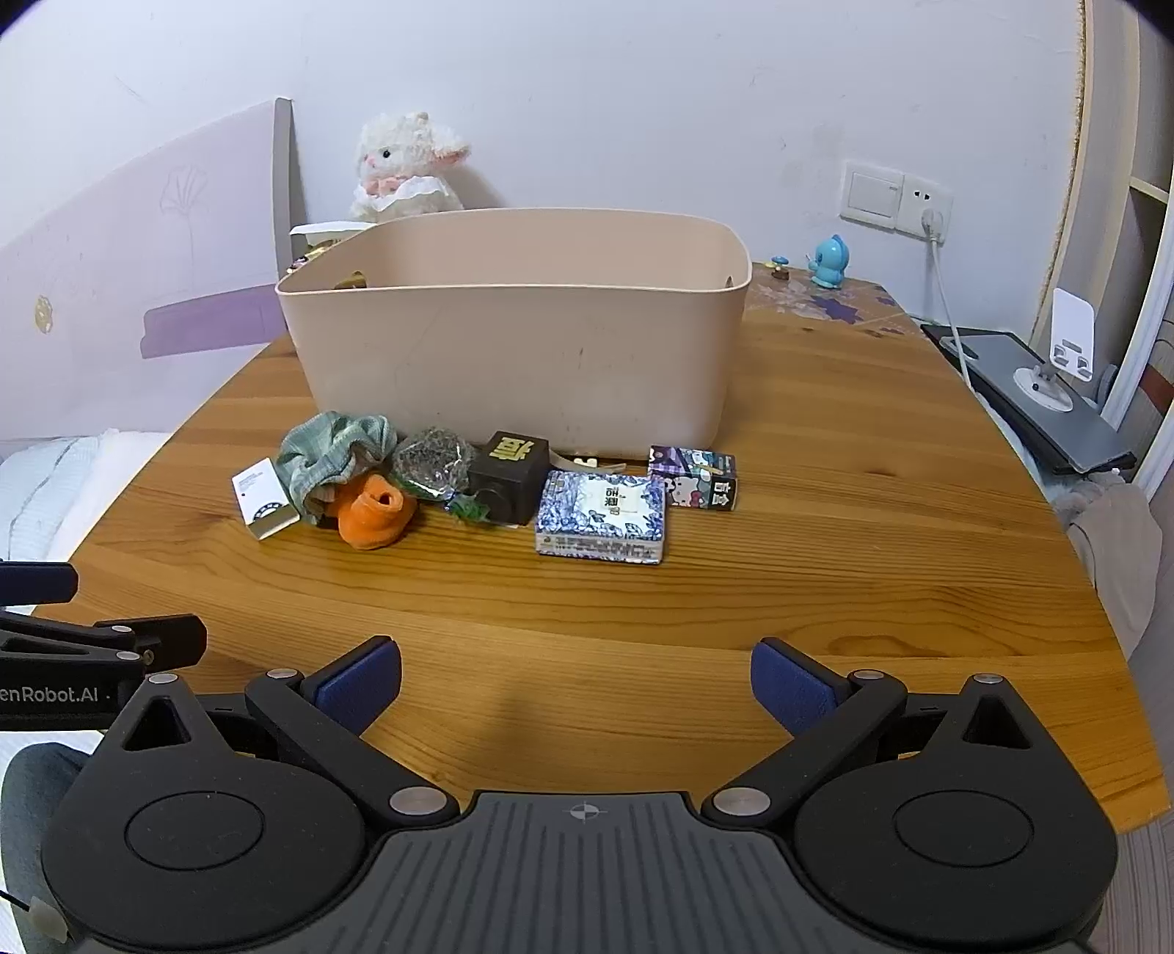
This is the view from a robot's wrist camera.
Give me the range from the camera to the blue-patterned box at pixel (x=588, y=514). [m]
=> It's 0.274 m away.
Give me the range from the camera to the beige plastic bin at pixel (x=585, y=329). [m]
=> It's 0.264 m away.
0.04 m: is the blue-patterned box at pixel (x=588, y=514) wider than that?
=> yes
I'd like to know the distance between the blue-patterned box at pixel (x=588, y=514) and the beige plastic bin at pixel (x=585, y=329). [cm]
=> Straight line: 9.3 cm.
